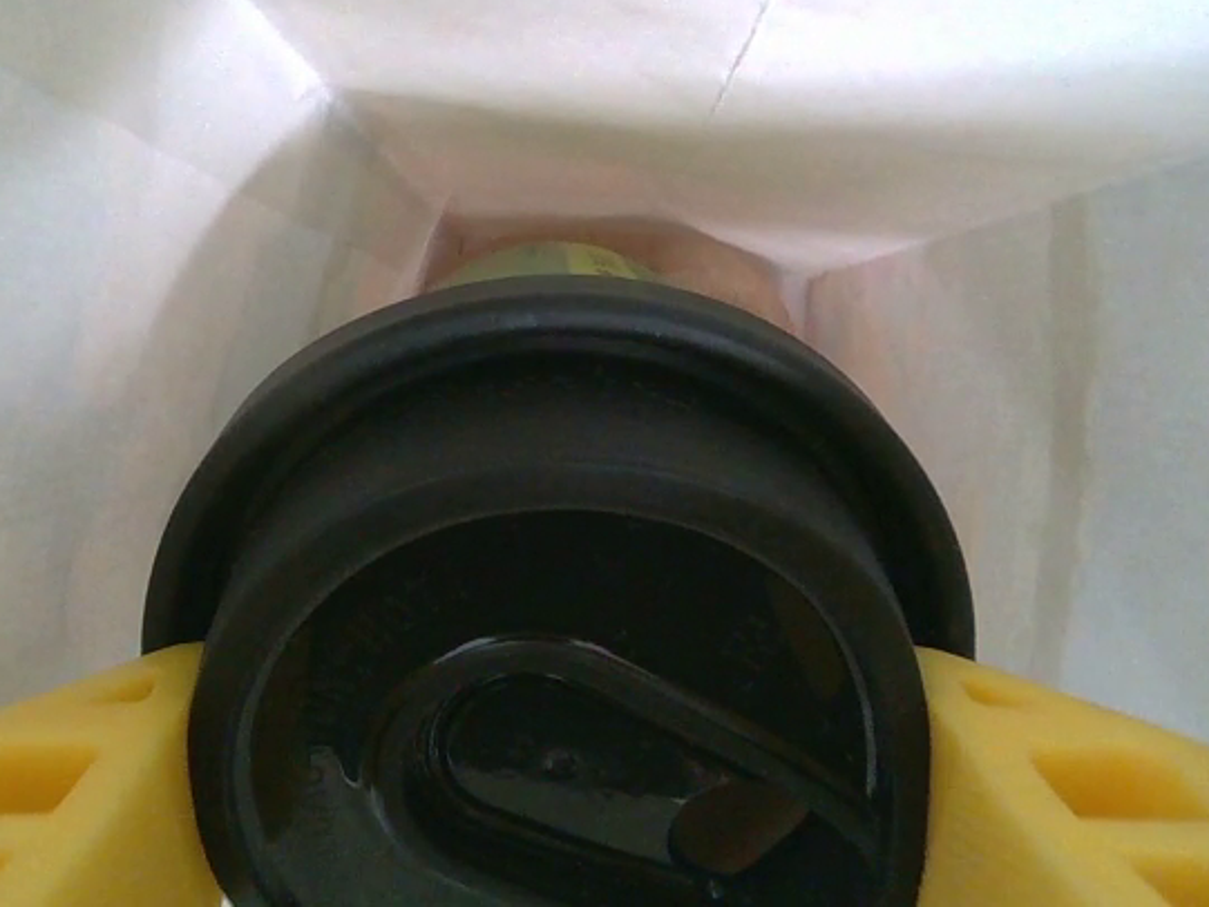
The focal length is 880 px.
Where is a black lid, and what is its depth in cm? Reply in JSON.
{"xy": [577, 505], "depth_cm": 7.0}
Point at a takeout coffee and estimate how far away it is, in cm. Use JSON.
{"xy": [555, 595], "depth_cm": 7.7}
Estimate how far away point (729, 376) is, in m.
0.085
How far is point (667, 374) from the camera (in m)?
0.084
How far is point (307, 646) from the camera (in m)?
0.077
